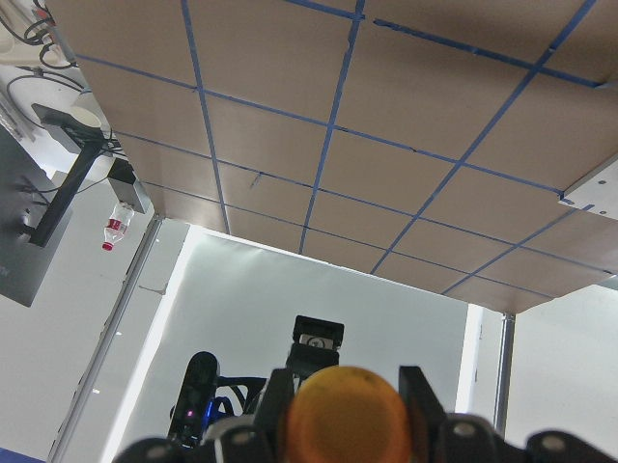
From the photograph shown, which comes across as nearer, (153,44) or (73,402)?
(153,44)

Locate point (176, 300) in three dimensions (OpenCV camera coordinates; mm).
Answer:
(-739, 379, 2465)

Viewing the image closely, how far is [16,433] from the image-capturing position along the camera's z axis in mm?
2202

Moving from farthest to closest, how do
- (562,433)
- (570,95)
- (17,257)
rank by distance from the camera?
(17,257) > (570,95) > (562,433)

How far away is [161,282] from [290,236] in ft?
4.567

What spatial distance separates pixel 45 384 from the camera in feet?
7.451

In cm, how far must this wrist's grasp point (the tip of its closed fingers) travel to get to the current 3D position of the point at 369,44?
55.1

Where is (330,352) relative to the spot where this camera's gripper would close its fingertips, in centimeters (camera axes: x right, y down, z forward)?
(-0.1, 1.1, 9.3)

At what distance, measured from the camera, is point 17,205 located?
109.6 cm

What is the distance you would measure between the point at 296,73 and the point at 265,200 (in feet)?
1.603

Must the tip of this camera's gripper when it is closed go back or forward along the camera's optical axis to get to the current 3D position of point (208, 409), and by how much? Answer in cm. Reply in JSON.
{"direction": "forward", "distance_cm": 16.1}

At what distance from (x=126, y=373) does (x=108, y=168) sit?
1.427 meters

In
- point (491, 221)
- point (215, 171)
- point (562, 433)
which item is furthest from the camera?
point (215, 171)

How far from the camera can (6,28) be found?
2.799ft

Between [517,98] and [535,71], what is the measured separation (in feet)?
0.175

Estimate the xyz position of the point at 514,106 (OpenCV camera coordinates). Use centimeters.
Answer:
(29.2, -18.0, 64.5)

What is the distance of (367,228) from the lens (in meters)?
1.144

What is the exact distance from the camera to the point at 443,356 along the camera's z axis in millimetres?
2459

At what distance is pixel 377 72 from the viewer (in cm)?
65.3

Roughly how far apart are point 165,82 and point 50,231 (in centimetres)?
58.9

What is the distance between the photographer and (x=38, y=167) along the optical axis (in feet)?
3.750

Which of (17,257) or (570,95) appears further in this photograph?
(17,257)

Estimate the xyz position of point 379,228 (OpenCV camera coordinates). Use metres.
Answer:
(0.173, -0.009, 1.126)

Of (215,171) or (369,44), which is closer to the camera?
(369,44)

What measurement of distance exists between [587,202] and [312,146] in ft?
1.662

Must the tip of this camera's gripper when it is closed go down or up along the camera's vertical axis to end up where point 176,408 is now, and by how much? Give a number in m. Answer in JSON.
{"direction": "down", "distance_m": 0.068}

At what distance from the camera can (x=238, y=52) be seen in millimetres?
686
